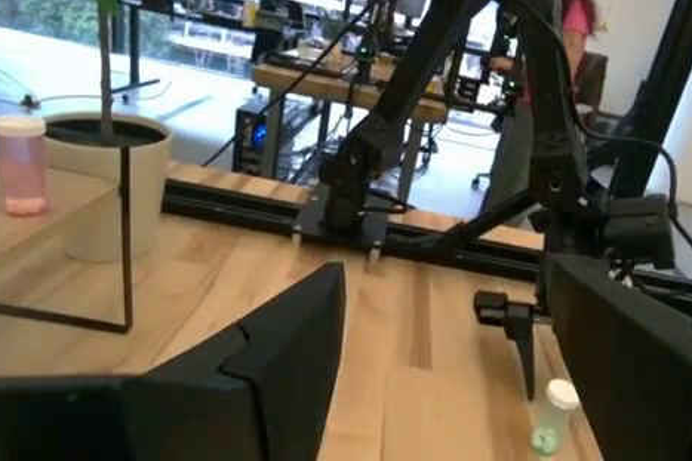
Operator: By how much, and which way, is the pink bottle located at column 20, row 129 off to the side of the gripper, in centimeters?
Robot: 24.5 cm left, more or less.
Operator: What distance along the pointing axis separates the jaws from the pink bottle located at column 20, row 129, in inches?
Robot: The pink bottle located at column 20, row 129 is 7.5 in ahead.
